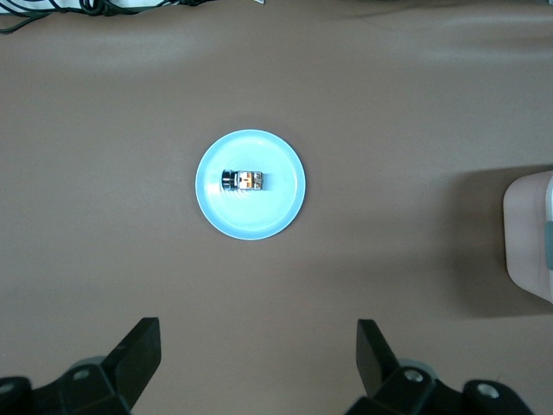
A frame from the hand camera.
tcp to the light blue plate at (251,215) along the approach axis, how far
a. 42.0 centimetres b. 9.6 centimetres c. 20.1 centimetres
a

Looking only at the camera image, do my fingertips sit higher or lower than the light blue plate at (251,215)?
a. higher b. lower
b

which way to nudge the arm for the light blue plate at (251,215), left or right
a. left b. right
a

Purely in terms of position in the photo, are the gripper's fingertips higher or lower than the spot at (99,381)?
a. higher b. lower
a

